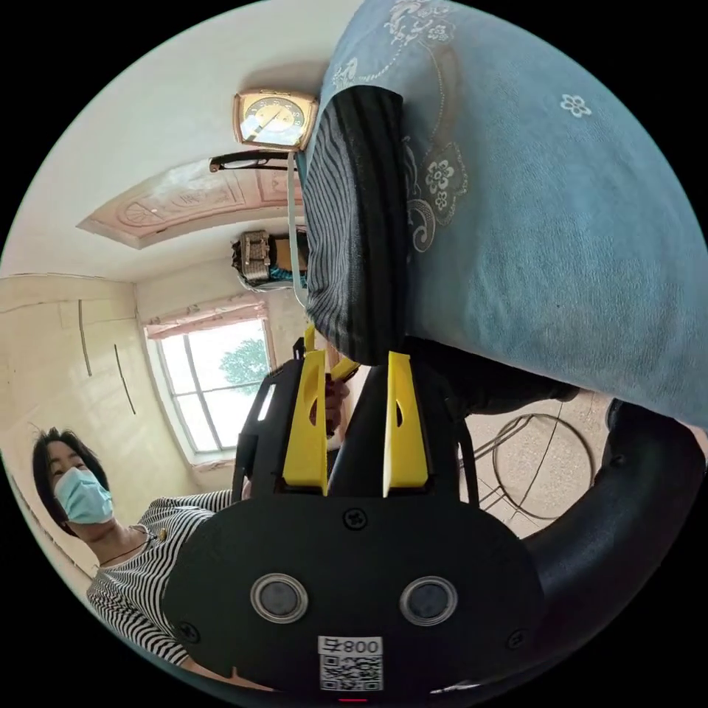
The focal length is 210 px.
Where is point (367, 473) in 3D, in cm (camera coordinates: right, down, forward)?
(1.8, 17.8, 29.6)

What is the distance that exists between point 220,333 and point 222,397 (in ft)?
4.18

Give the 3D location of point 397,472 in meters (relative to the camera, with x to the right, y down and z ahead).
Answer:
(0.014, 0.037, 0.062)

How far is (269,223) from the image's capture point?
6.368 ft

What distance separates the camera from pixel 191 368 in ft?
10.35

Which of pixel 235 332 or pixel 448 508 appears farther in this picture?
pixel 235 332

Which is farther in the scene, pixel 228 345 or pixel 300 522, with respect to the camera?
pixel 228 345

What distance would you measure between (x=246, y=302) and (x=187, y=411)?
2681 mm

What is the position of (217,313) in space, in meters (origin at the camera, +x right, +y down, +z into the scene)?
(-2.280, -0.762, 2.888)

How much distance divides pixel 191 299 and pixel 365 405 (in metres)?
3.73

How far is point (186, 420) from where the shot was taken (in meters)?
3.39

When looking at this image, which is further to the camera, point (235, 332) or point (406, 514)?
point (235, 332)

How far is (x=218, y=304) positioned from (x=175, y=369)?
65.93 inches

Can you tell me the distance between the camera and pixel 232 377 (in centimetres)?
346.5

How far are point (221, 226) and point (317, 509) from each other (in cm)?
271.4

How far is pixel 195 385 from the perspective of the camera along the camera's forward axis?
3275 mm

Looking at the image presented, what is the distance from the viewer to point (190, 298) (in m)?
2.65

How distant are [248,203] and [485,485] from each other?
294.9 centimetres

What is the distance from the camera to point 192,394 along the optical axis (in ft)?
10.82

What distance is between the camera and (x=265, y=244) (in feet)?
6.91

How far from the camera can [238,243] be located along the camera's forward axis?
2.13 metres
